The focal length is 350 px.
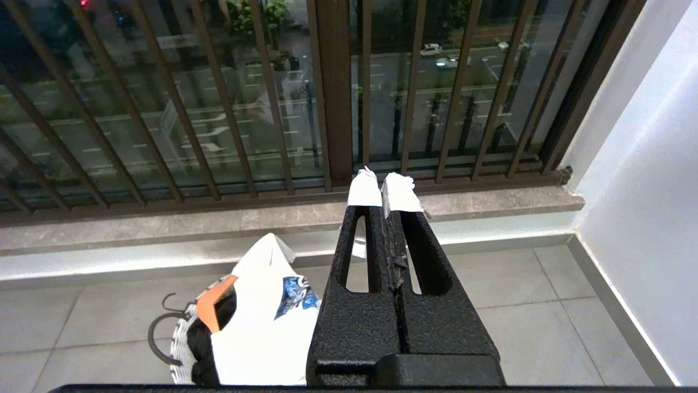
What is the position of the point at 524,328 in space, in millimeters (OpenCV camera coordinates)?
(609, 475, 1246)

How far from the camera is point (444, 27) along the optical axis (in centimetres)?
90.0

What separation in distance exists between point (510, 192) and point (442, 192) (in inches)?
9.92

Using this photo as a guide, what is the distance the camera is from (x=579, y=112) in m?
1.10

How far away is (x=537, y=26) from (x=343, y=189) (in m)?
0.74

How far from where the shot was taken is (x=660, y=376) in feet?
3.60

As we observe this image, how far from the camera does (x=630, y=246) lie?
1.16 meters

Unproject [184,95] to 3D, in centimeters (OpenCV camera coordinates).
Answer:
(-47.6, -28.1, 98.8)

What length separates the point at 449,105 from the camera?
1.07 m

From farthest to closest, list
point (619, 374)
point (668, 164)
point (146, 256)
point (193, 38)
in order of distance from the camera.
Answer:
point (146, 256) > point (619, 374) > point (668, 164) > point (193, 38)

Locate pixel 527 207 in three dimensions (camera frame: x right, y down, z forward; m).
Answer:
(0.621, 0.042, 1.252)

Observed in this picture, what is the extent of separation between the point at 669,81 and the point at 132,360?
185.2 centimetres

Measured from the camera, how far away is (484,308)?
1.29 m

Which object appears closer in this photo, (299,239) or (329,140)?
(329,140)

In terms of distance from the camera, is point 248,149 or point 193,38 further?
point 248,149

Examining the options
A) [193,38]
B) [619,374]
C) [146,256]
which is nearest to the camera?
[193,38]

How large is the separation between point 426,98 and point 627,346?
1.10m

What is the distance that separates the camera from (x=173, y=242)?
48.95 inches

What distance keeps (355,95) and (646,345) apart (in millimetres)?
1227

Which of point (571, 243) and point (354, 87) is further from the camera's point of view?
point (571, 243)

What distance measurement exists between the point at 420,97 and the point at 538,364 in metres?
0.96

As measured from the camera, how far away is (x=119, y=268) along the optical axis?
136.7cm

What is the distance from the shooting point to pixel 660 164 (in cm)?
101.5
